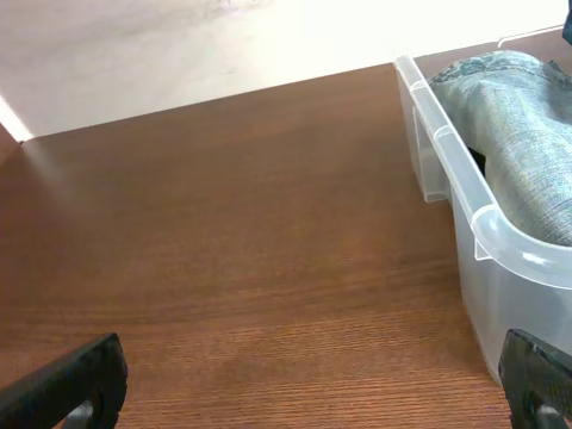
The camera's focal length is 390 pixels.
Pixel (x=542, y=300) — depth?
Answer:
Around 14.6 centimeters
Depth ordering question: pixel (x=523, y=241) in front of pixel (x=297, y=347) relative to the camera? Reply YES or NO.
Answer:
YES
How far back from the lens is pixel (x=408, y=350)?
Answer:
Around 23.9 centimeters
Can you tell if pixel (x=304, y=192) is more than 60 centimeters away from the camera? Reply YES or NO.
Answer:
NO
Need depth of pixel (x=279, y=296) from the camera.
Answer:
Around 29.9 centimeters
